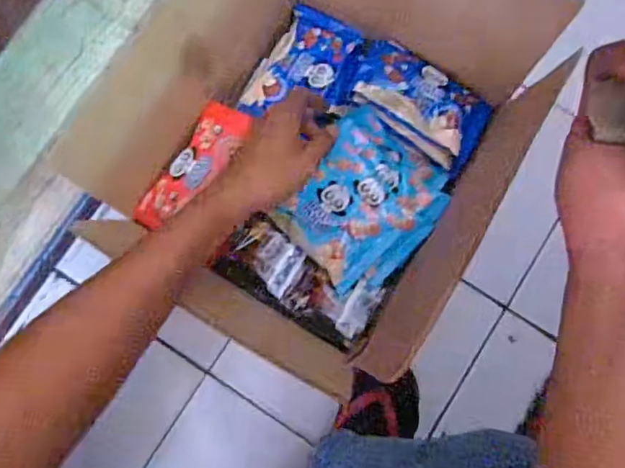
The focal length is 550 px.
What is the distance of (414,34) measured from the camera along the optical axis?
0.601 metres

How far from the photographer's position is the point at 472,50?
58.2 centimetres

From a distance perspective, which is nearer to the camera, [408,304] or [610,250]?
[610,250]

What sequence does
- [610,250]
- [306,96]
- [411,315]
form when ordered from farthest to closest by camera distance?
[411,315] → [306,96] → [610,250]

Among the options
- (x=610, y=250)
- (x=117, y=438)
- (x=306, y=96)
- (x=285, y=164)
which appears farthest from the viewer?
(x=117, y=438)

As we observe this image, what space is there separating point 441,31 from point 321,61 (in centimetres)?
13.5

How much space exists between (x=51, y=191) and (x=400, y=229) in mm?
459

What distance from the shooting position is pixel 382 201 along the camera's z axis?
1.955 ft

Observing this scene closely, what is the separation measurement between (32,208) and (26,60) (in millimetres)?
212

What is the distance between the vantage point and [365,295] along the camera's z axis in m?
0.600

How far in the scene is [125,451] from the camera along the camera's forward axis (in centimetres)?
72.9

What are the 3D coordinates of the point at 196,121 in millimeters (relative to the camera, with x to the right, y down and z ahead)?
(-126, -123, 595)

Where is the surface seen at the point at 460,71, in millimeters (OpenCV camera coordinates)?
(159, -175, 598)

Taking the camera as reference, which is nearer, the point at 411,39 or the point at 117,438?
the point at 411,39

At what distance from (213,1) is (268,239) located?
252 mm

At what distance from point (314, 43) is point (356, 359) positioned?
0.359m

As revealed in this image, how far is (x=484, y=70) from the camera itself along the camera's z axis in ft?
1.930

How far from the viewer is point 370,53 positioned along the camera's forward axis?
617mm

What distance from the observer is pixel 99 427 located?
0.716 metres

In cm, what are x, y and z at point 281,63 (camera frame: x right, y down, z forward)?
(-3.6, -19.7, 63.5)

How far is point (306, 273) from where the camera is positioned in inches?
23.94

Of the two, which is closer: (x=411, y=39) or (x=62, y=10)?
(x=411, y=39)

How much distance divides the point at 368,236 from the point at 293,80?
7.91 inches
